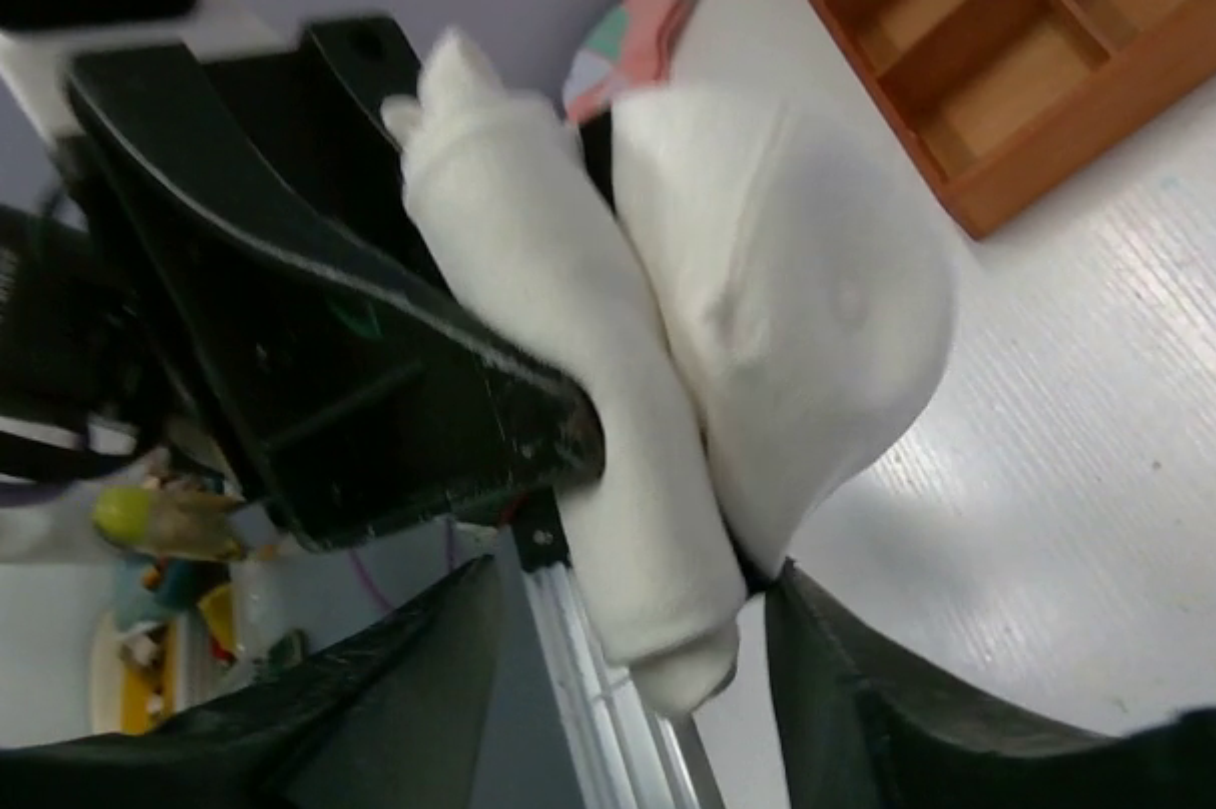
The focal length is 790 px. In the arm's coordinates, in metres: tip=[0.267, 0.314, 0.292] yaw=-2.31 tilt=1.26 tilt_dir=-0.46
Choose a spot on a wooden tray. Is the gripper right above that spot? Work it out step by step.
Wooden tray: at (1004, 95)
Going straight down, the gripper lands at: (1063, 648)
Offset right in the image ~ 0.015 m, ignoring height (the point only appears left of the landing spot because of the viewpoint)
Offset up in the image ~ 0.280 m
Image right, in the arm's axes = (cos(yaw), sin(yaw)) = (cos(-2.31), sin(-2.31)) = (-0.674, -0.739)
Image up, in the arm's axes = (-sin(yaw), cos(yaw)) = (0.739, -0.674)
Move = offset right * image right + offset up * image up = 0.015 * (-0.674, -0.739) + 0.280 * (0.739, -0.674) = (0.197, -0.200) m
New position = tip + move = (0.267, 0.314) + (0.197, -0.200) = (0.464, 0.114) m
Distance to move = sqrt(0.197**2 + (-0.200)**2) = 0.281 m
Lined up (within 0.02 m)? 0.281 >= 0.02, so no
